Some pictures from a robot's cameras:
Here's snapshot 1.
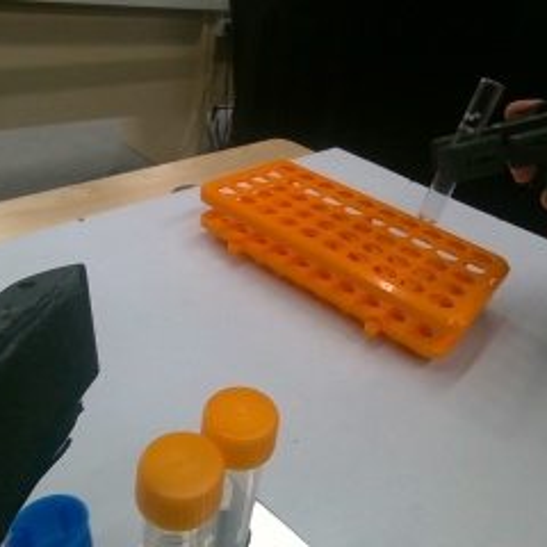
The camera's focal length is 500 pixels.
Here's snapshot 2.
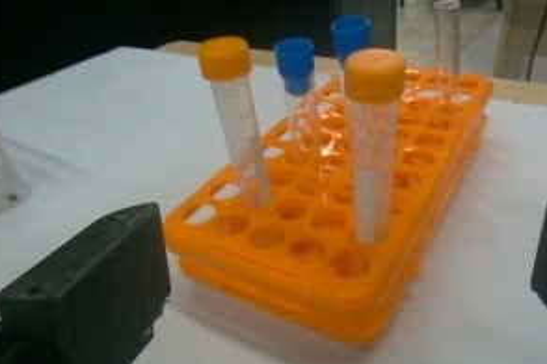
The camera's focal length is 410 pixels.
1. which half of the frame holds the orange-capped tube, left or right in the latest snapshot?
right
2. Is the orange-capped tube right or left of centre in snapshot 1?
left
